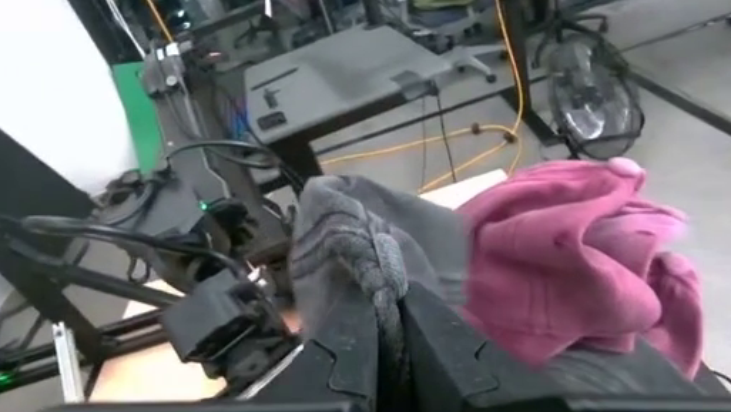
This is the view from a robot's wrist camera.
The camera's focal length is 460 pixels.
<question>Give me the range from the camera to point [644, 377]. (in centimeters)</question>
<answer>24.9 cm</answer>
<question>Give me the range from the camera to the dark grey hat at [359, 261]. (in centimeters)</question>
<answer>9.9 cm</answer>
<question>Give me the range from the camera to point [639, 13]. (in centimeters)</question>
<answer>334.3 cm</answer>
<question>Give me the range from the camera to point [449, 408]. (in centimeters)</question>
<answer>6.3 cm</answer>
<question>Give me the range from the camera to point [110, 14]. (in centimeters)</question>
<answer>339.7 cm</answer>
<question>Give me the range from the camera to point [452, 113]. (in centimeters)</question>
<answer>299.0 cm</answer>
